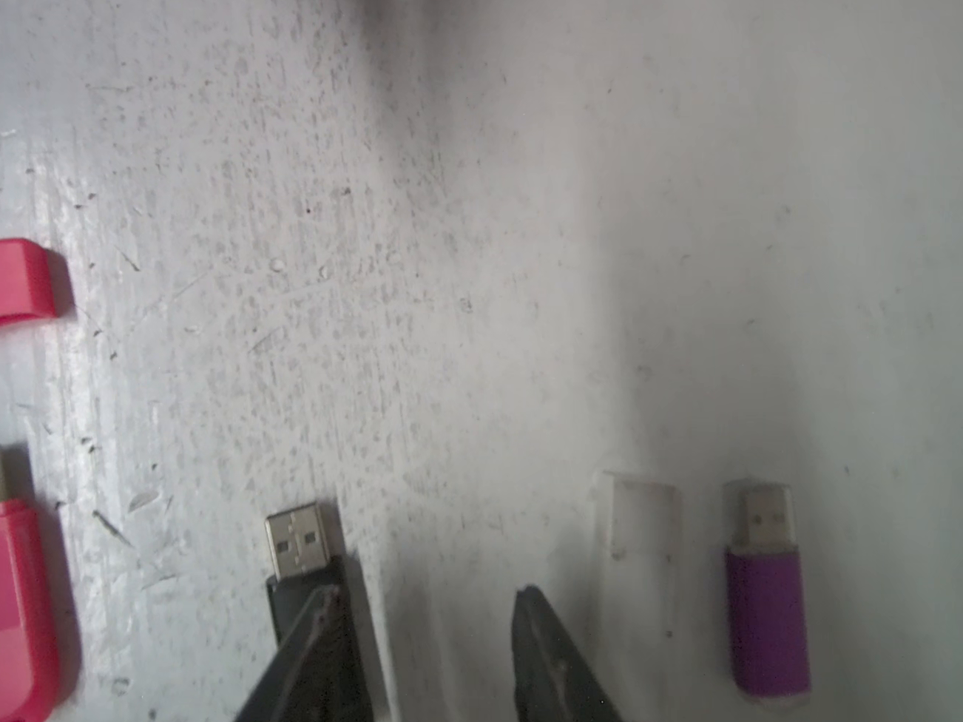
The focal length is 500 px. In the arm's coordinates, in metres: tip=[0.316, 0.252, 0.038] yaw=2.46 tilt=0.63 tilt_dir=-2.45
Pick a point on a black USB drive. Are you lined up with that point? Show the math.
Black USB drive: at (306, 560)
Where the gripper would land if it went straight down: (414, 573)
Offset right in the image ≈ -0.025 m
Offset up in the image ≈ 0.004 m
Image right, in the arm's axes = (cos(yaw), sin(yaw)) = (cos(2.46), sin(2.46)) = (-0.777, 0.630)
Image up, in the arm's axes = (-sin(yaw), cos(yaw)) = (-0.630, -0.777)
Move = offset right × image right + offset up × image up = -0.025 × (-0.777, 0.630) + 0.004 × (-0.630, -0.777) = (0.017, -0.019) m
Goal = tip + move = (0.316, 0.252) + (0.017, -0.019) = (0.333, 0.233) m
Distance to move = √(0.017² + (-0.019)²) = 0.025 m
Lined up (within 0.02 m)? 0.025 ≥ 0.02, so no
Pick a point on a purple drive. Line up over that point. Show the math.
Purple drive: at (767, 581)
Where the gripper would land if it went straight down: (414, 573)
Offset right in the image ≈ 0.088 m
Offset up in the image ≈ -0.002 m
Image right, in the arm's axes = (cos(yaw), sin(yaw)) = (cos(2.46), sin(2.46)) = (-0.777, 0.630)
Image up, in the arm's axes = (-sin(yaw), cos(yaw)) = (-0.630, -0.777)
Move = offset right × image right + offset up × image up = 0.088 × (-0.777, 0.630) + (-0.002) × (-0.630, -0.777) = (-0.067, 0.057) m
Goal = tip + move = (0.316, 0.252) + (-0.067, 0.057) = (0.249, 0.309) m
Distance to move = √((-0.067)² + 0.057²) = 0.088 m
Already lined up (within 0.02 m)? 0.088 ≥ 0.02, so no
